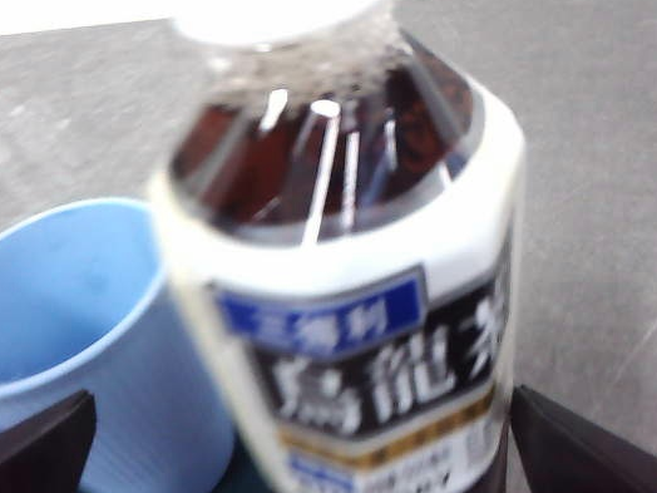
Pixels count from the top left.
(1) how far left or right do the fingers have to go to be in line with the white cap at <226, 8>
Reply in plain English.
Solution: The left-right offset of the white cap at <226, 8> with respect to the end effector is 0.5 in left.
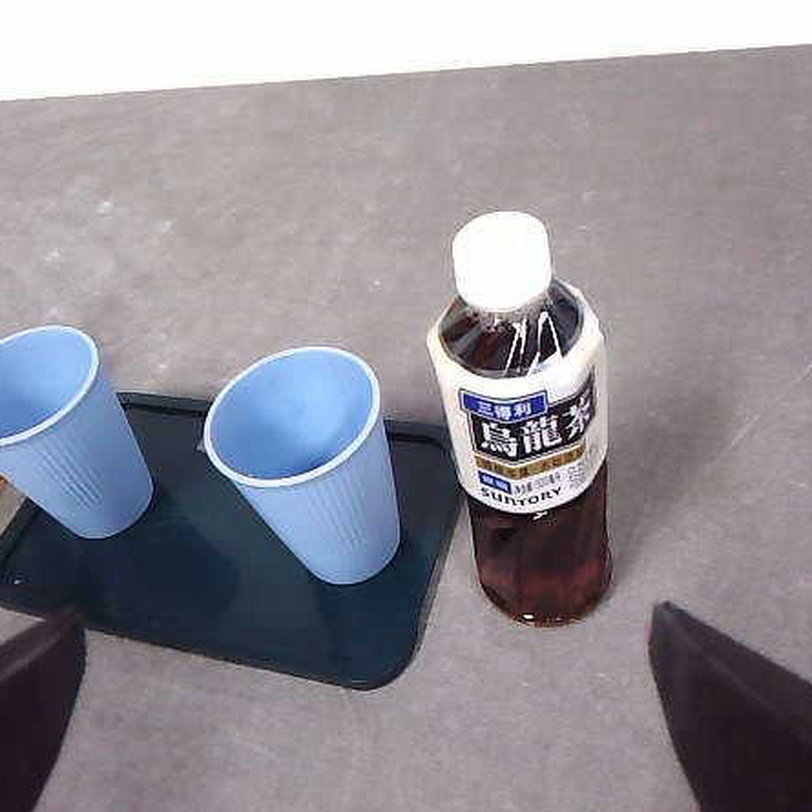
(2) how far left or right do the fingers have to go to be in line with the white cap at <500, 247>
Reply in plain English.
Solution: The left-right offset of the white cap at <500, 247> with respect to the end effector is 1.7 in right.
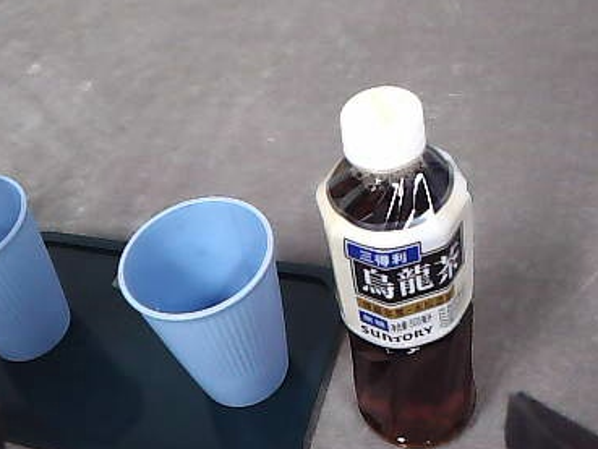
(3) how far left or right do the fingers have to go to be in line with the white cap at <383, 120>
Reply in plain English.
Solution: The left-right offset of the white cap at <383, 120> with respect to the end effector is 1.8 in right.
